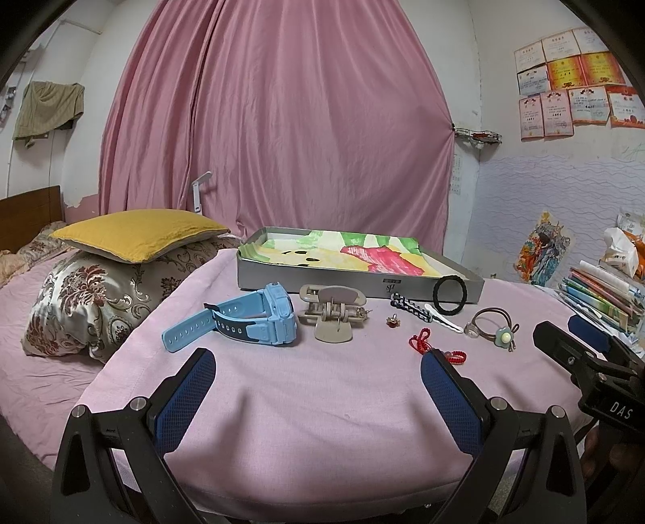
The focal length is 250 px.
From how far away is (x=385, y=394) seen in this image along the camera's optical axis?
6.08 inches

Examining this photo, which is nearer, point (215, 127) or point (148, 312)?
point (148, 312)

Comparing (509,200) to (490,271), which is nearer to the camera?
(509,200)

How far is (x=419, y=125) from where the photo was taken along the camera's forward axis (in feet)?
3.84

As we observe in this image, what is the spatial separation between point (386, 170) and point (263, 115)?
0.78m

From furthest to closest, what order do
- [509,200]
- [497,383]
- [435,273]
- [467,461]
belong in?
[509,200]
[435,273]
[497,383]
[467,461]

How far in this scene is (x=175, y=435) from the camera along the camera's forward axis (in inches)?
2.49

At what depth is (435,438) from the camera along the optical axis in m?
0.12

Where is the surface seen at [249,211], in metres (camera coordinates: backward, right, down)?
(-1.398, -0.409, -0.411)

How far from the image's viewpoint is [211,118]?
1.17 meters

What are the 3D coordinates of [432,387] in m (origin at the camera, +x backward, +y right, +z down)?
(-0.097, 0.052, 0.048)

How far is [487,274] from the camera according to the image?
1.25 metres

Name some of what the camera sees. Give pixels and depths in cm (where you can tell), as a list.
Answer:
- black hair tie (451, 294)
- red cord bracelet (421, 340)
- flower hair tie (498, 328)
- floral pillow (88, 298)
- white clip (443, 318): 26.0 cm
- shallow grey box (354, 284)

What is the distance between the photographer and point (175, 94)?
39.58 inches

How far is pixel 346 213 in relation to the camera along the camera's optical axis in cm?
138.0

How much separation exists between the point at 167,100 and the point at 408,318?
1.76 meters

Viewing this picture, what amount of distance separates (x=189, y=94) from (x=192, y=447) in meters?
1.71

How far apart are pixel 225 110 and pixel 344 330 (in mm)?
1542
